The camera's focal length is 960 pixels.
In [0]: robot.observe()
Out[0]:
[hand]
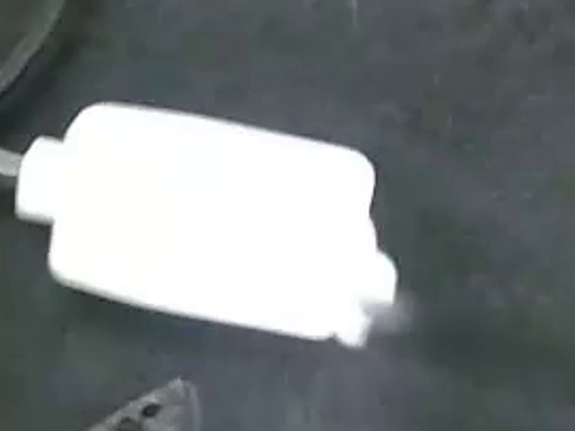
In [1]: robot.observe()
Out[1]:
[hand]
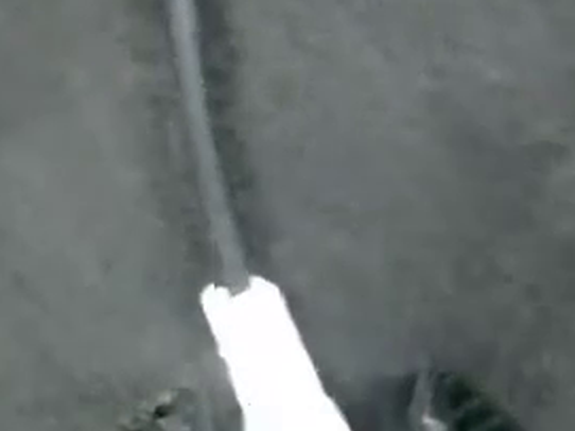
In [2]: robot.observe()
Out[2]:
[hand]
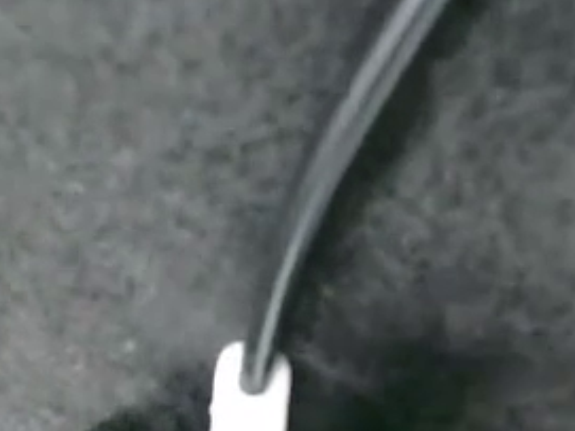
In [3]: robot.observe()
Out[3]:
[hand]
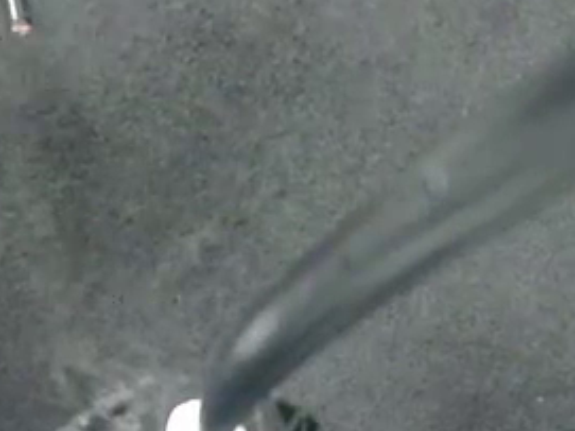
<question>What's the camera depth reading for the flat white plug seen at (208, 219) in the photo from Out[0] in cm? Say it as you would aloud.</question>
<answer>Fifteen centimetres.</answer>
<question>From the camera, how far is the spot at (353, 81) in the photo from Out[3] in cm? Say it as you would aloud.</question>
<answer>Twenty-three centimetres.</answer>
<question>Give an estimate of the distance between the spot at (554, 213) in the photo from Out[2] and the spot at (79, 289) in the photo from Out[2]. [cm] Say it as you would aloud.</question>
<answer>Five centimetres.</answer>
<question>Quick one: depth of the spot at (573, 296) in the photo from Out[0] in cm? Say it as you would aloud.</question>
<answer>Seventeen centimetres.</answer>
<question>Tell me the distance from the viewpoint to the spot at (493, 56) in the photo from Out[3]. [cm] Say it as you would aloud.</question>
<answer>Twenty-three centimetres.</answer>
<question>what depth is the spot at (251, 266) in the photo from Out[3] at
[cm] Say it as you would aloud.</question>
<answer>Twenty-two centimetres.</answer>
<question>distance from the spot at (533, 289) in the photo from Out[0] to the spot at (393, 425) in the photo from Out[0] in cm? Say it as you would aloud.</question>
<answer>Three centimetres.</answer>
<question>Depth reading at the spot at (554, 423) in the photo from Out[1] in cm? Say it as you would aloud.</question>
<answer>Twelve centimetres.</answer>
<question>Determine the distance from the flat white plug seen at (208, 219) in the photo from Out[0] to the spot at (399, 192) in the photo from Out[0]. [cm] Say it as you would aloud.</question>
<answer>Four centimetres.</answer>
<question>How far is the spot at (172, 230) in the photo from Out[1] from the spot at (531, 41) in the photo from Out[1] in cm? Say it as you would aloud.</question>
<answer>Five centimetres.</answer>
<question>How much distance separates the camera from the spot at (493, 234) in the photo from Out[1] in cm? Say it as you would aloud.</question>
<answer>Eleven centimetres.</answer>
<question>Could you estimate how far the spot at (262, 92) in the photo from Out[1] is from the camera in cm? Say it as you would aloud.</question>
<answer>Eleven centimetres.</answer>
